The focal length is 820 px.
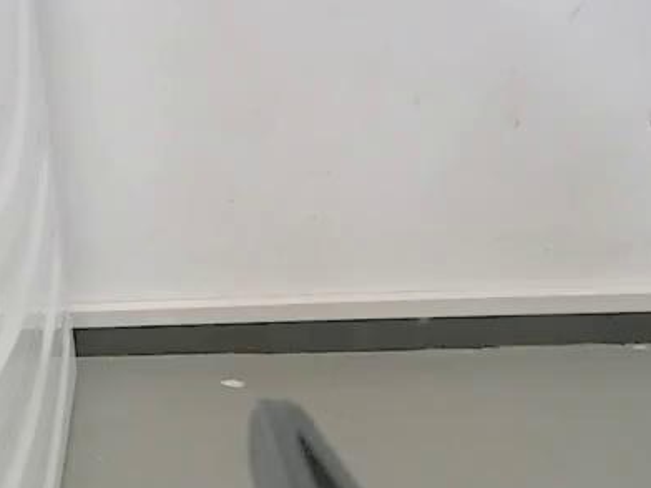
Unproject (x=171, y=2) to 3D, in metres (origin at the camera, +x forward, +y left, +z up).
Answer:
(0.754, 0.136, 0.213)

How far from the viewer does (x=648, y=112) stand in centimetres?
87.6

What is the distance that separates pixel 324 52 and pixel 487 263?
0.278 metres

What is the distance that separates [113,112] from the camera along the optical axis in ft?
2.584

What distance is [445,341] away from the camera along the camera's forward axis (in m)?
0.953

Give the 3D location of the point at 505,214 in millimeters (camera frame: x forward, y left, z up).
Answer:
(896, -166, 24)

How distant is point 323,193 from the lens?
855 mm

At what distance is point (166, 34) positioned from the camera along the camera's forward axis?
76.4cm

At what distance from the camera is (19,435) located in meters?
0.531

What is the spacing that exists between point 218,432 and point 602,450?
0.351 meters

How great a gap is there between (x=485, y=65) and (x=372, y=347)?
11.99 inches

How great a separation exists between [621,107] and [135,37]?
0.443 m

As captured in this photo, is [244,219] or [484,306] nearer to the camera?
[244,219]

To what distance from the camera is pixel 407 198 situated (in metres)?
0.871

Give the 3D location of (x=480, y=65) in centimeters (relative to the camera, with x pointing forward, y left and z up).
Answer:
(82.8, -12.7, 15.4)

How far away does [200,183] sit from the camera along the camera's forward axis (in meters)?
0.832

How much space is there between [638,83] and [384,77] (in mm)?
223

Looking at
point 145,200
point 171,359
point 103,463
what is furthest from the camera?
point 171,359

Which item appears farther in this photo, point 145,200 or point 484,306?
point 484,306

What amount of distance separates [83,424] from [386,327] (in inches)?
13.35

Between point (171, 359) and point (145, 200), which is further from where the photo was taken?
point (171, 359)

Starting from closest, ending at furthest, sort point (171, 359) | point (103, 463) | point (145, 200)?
point (103, 463) < point (145, 200) < point (171, 359)

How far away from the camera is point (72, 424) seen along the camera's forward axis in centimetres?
80.7
